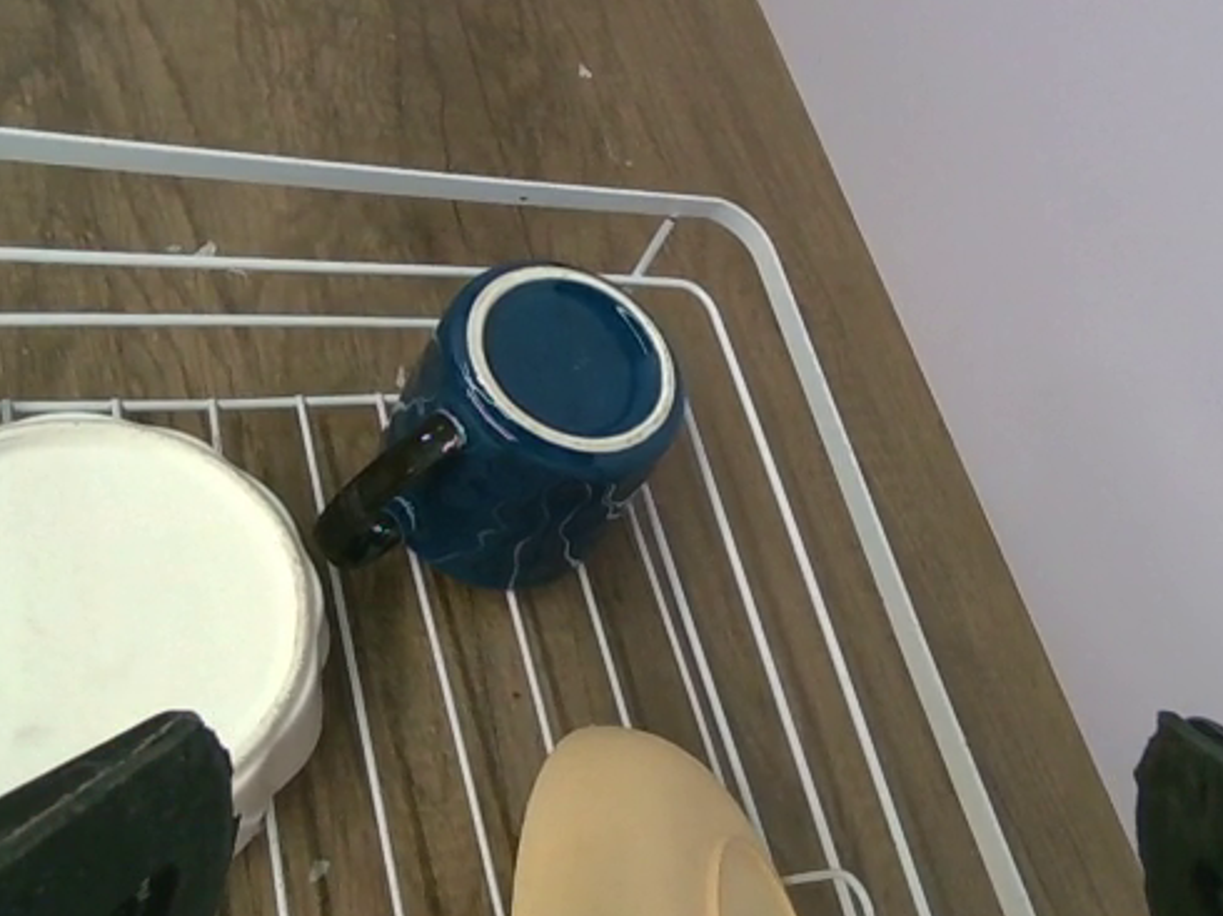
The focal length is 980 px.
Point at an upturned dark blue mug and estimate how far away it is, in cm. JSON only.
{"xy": [537, 413], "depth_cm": 29.0}
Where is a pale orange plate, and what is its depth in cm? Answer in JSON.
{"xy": [650, 899], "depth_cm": 20.3}
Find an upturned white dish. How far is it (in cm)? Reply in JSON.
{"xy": [76, 600], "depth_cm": 24.3}
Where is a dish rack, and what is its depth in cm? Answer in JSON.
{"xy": [250, 168], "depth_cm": 26.7}
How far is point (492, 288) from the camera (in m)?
0.306
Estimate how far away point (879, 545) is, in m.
0.314
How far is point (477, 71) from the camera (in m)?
0.496
